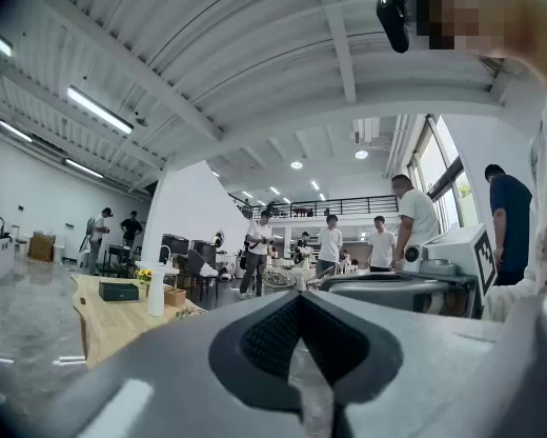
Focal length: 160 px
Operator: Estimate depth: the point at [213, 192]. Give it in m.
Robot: 4.824 m.
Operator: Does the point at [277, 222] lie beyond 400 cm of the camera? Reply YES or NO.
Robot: YES.
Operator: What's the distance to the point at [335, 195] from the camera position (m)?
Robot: 6.773 m.
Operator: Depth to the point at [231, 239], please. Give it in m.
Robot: 5.563 m.
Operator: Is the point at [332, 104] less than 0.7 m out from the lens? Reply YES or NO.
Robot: NO.
